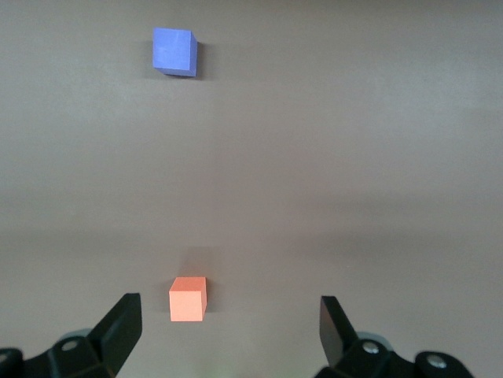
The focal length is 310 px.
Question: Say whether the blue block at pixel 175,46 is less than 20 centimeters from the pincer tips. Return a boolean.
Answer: false

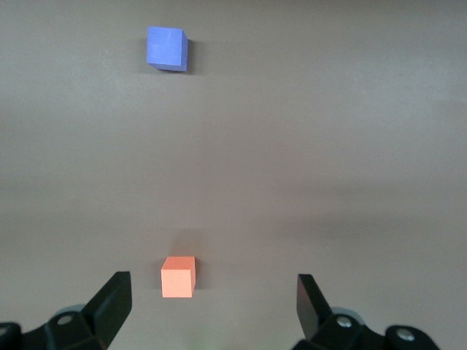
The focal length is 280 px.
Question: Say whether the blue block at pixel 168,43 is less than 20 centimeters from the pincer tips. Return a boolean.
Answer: false

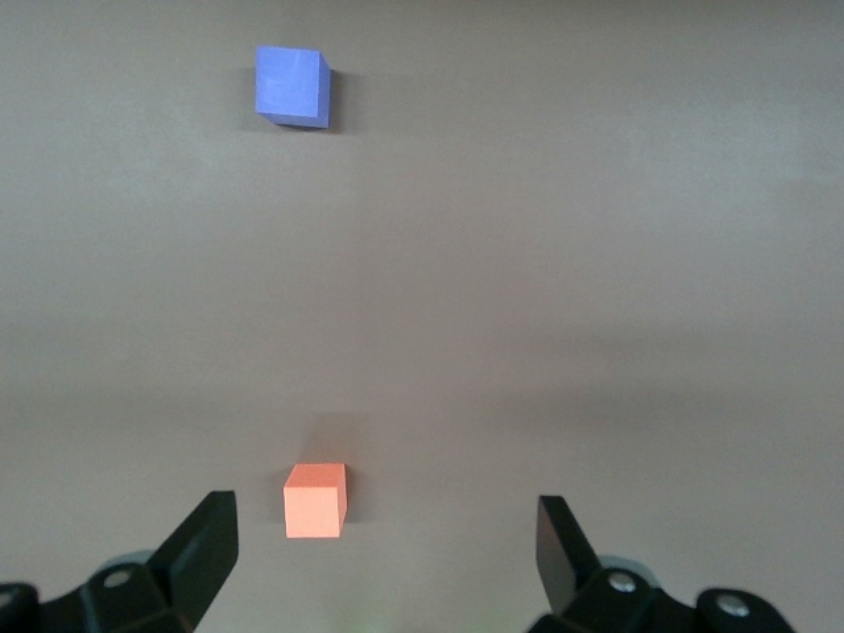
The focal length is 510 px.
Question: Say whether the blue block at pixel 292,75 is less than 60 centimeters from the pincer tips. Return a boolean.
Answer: true

